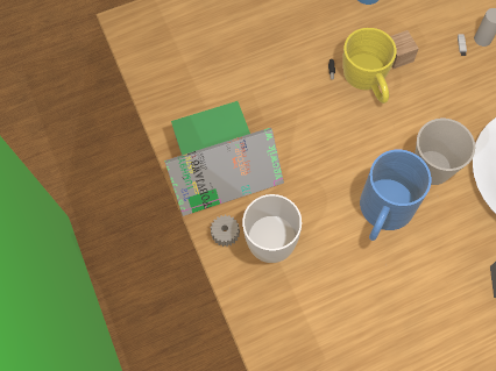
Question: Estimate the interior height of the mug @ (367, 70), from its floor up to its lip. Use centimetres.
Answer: 5.7 cm.

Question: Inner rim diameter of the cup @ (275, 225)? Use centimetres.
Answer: 7.1 cm.

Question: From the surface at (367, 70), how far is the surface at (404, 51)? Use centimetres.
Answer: 8.4 cm.

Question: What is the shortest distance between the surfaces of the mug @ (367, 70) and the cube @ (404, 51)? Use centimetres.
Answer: 0.6 cm.

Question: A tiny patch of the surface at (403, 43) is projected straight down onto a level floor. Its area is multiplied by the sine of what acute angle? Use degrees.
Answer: 90°.

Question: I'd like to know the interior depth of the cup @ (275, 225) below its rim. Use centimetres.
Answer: 6.8 cm.

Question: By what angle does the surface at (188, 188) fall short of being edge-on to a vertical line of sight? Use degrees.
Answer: 36°.

